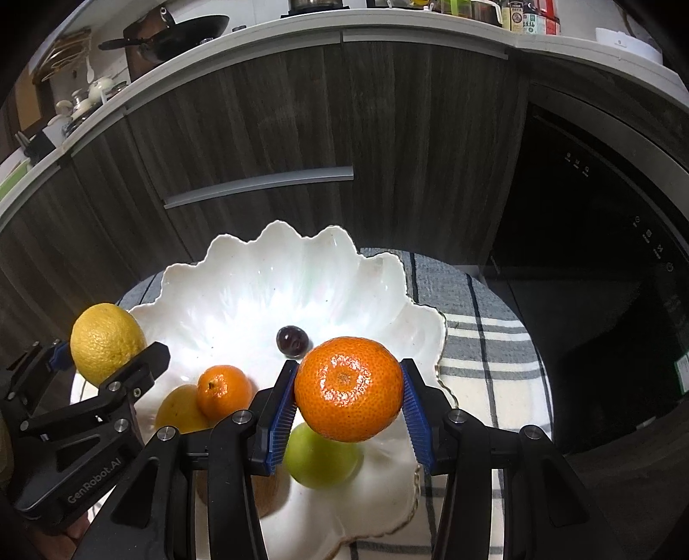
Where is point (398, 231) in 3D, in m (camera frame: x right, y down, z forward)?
(0.143, -0.185, 0.731)

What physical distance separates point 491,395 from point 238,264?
0.270 metres

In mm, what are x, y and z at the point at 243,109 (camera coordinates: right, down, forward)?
(-239, -426, 458)

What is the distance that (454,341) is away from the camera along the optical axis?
0.232 m

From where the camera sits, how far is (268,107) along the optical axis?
46.0 centimetres

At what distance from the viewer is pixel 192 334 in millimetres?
237

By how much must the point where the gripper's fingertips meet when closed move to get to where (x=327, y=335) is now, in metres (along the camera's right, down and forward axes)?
(-0.020, -0.001, 0.109)

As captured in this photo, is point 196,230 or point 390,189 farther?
point 196,230

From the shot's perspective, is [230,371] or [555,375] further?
[555,375]

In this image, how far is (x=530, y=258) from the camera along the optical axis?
0.506m

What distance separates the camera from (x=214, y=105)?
439 millimetres

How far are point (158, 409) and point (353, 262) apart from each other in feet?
0.752

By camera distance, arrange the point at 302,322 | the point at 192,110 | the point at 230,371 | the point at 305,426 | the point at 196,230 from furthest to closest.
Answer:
the point at 196,230, the point at 192,110, the point at 302,322, the point at 230,371, the point at 305,426

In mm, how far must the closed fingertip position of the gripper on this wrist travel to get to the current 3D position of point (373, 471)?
86

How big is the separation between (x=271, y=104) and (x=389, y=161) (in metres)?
0.310

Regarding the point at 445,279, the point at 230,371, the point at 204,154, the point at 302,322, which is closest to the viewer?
the point at 230,371

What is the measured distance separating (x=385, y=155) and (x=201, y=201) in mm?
520

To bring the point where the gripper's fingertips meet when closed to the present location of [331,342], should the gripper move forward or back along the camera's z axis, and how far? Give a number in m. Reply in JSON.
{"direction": "back", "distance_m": 0.022}

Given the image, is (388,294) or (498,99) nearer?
(388,294)

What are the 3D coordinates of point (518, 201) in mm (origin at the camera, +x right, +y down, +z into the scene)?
(413, -231, 519)

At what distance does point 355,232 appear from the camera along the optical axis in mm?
738

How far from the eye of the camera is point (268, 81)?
1.345 feet

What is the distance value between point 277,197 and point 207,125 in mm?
278

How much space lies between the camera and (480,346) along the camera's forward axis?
0.225 m

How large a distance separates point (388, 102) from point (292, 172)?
0.290 metres

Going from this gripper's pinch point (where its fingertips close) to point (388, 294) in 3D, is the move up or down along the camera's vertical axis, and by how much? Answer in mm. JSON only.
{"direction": "up", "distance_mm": 38}

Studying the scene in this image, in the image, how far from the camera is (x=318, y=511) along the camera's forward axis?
0.139 metres
